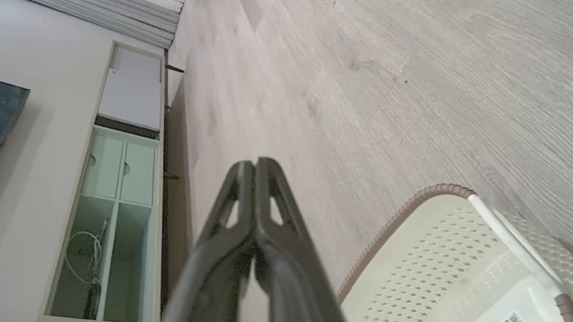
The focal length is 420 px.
> Which sits in front relative to the camera, point x=1, y=296 or point x=146, y=150?
point x=1, y=296
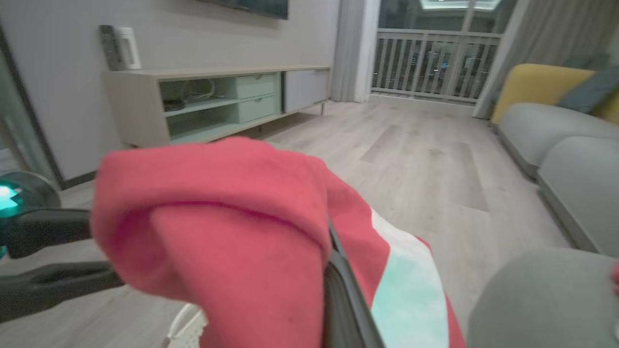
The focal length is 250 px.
> Which sits in front relative to the camera, point x=209, y=73 or point x=395, y=112?
point x=209, y=73
